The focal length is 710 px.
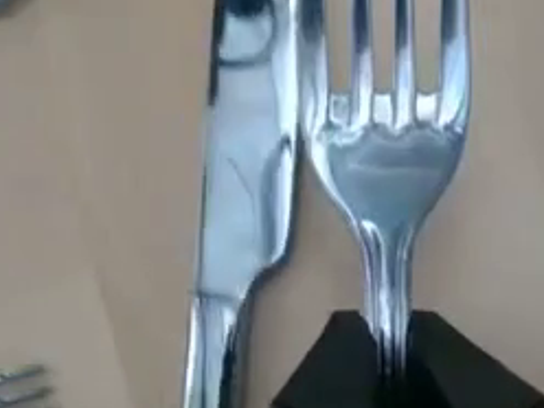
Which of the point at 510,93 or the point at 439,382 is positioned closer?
the point at 439,382

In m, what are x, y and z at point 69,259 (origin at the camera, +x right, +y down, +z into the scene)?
(-0.044, 0.012, 0.160)

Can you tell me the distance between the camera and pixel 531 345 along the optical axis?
132 millimetres

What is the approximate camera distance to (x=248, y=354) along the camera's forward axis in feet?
0.47

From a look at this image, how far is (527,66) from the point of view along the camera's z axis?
0.484ft

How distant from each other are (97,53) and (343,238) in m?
0.07

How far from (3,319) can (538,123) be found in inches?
4.79

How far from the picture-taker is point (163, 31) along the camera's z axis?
17.0 cm

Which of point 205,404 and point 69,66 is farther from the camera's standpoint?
point 69,66

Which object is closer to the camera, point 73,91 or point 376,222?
point 376,222

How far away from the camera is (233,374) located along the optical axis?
0.14m

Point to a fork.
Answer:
(387,104)

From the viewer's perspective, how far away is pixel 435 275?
0.459 feet

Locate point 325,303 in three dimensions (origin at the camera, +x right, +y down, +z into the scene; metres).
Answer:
(0.011, 0.020, 0.143)

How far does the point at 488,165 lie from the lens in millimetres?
144

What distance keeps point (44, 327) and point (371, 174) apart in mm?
85

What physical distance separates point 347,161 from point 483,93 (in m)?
0.05

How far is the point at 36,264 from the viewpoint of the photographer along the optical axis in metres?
0.16
